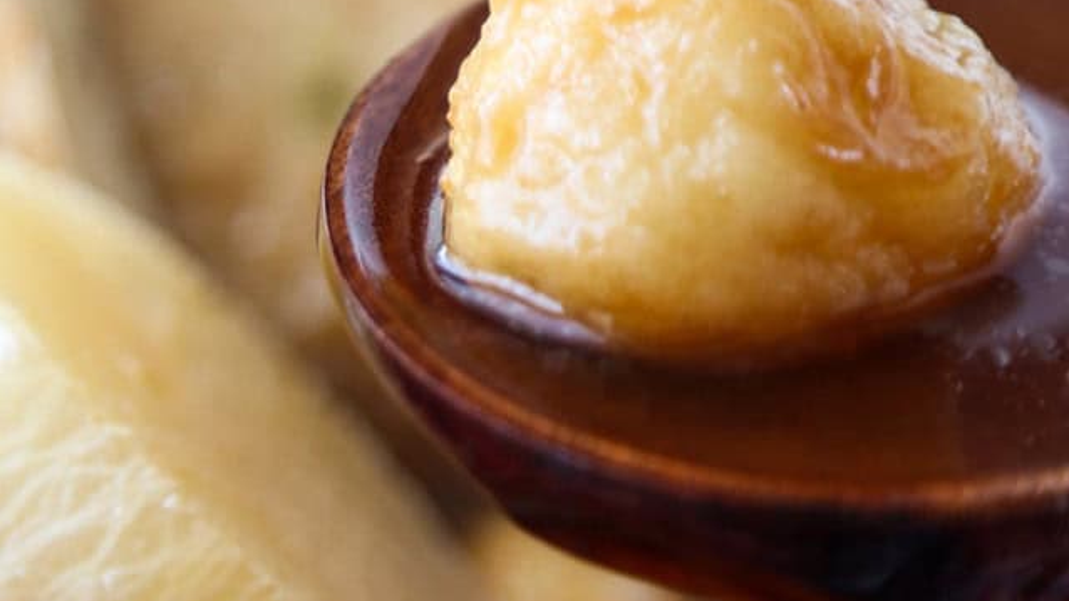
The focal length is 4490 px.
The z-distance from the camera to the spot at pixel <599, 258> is 234 millimeters.
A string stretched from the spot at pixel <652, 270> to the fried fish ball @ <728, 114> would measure 9 millimeters.
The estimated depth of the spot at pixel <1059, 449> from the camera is 232 millimeters.
